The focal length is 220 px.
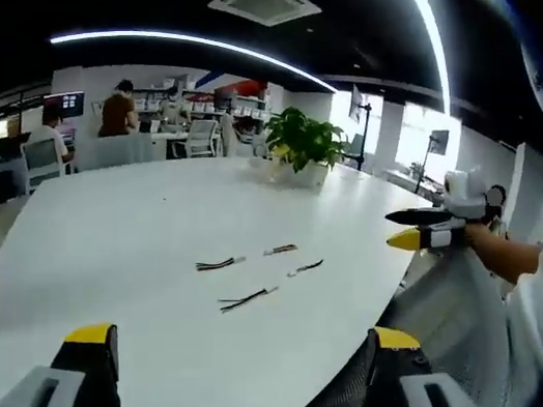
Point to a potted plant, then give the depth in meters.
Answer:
[303,142], 0.844 meters

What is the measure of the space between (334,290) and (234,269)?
17.5 centimetres

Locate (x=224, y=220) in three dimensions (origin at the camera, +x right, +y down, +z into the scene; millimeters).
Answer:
(-114, 40, 521)

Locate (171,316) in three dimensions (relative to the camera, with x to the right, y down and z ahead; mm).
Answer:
(-127, 144, 232)

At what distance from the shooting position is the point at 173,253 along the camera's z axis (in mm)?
362

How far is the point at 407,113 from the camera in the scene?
14.727ft

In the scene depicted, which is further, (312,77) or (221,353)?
(312,77)

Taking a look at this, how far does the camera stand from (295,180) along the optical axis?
36.20 inches

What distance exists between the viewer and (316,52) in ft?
13.244

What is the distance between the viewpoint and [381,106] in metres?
4.953

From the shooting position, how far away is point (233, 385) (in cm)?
16.4

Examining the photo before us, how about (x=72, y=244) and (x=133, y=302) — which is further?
(x=72, y=244)

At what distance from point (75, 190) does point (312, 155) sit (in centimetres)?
94.7

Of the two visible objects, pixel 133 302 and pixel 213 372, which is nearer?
pixel 213 372

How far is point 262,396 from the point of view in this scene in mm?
157

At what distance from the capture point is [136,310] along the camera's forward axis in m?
0.223

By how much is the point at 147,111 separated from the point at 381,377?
579.8 centimetres

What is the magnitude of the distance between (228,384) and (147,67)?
6.302 meters
